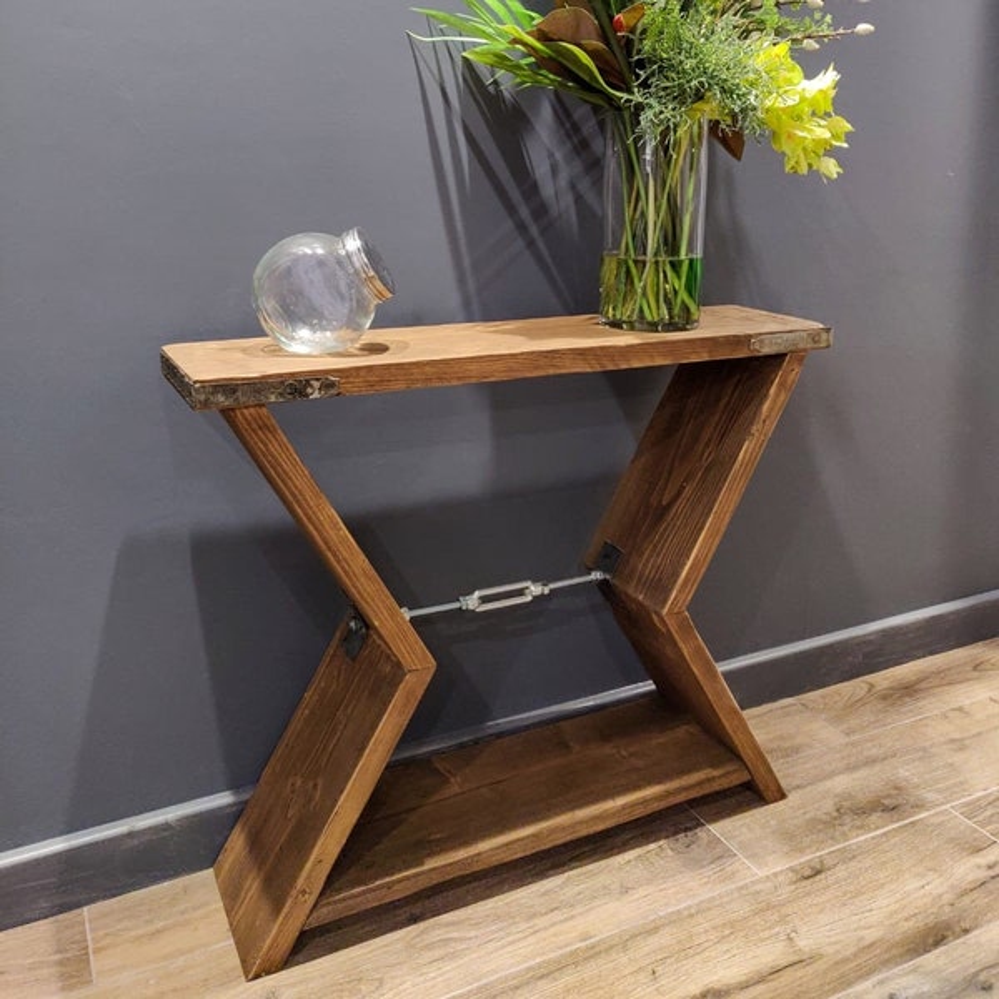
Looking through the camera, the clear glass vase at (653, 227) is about 2.1 m away.
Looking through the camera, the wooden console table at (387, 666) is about 2.1 m away.
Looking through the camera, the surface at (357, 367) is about 1.9 m away.
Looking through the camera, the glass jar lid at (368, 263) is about 1.9 m away.
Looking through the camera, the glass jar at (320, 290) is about 1.9 m away.
